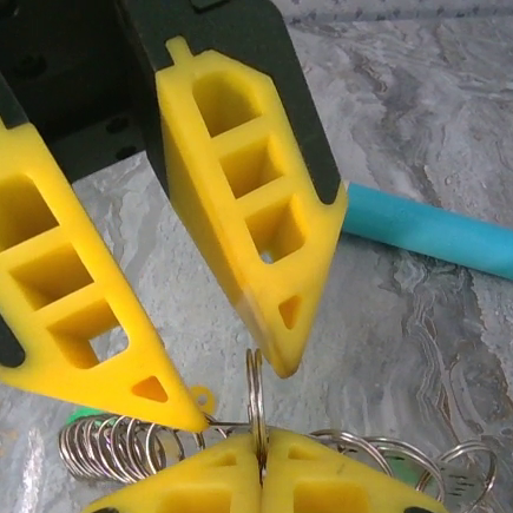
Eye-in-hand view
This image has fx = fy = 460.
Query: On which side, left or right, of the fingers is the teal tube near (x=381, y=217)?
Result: right
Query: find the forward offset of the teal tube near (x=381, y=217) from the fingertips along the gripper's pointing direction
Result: 229 millimeters
